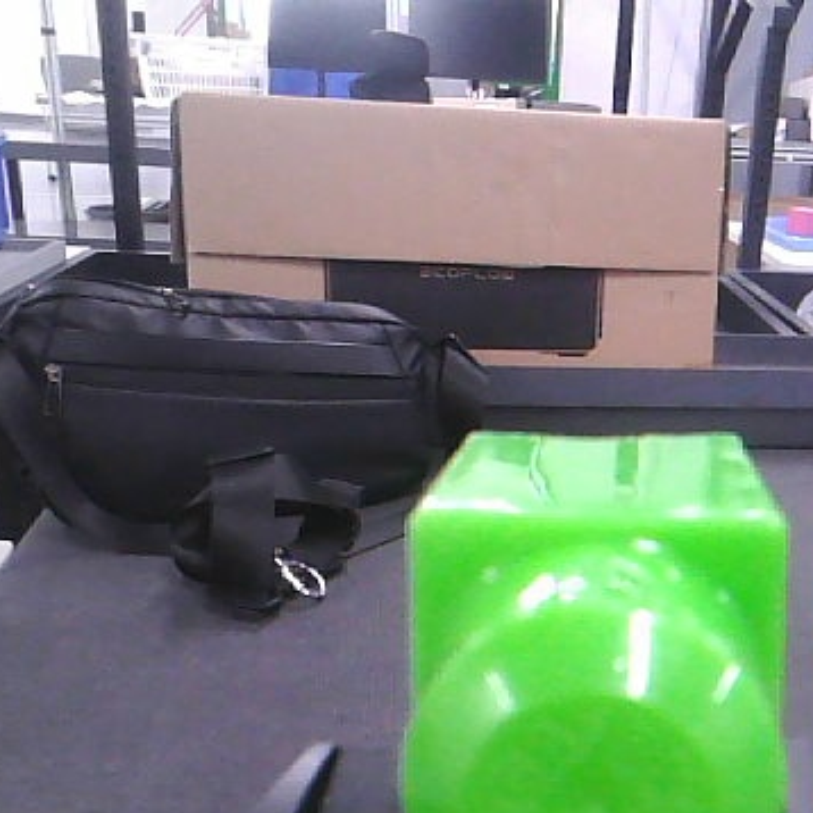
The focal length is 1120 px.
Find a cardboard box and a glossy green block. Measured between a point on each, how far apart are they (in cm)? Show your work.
Cardboard box: pixel (548, 237), depth ≈ 94.6 cm
Glossy green block: pixel (593, 748), depth ≈ 7.9 cm
Offset across the image ≈ 23.7 cm
Depth offset = 94.6 - 7.9 = 86.7 cm
Total distance = √(offset across the image² + depth offset²) = √(23.7² + 86.7²) = 89.9 cm
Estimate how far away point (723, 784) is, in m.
0.080
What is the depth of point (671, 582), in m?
0.088
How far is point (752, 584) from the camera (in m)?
0.092
